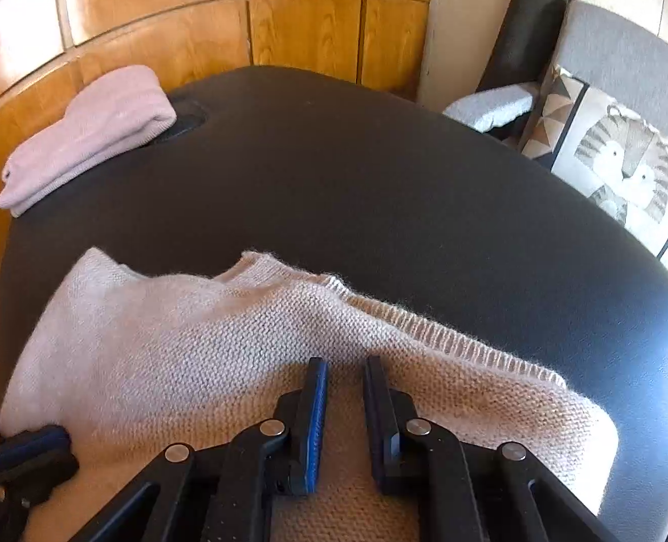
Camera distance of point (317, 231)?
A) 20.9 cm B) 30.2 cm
A
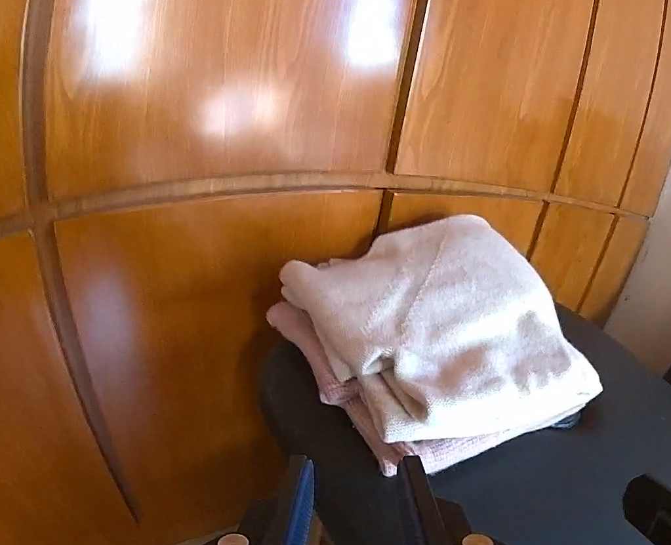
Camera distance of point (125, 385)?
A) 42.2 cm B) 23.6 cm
A
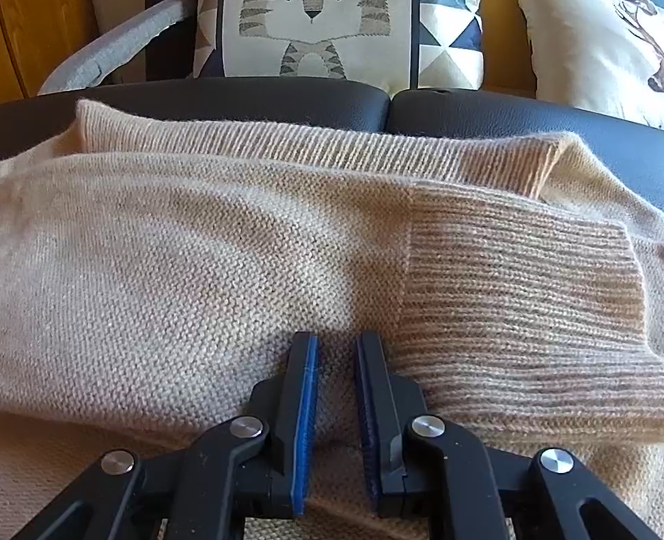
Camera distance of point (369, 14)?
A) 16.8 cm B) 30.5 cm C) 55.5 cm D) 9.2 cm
C
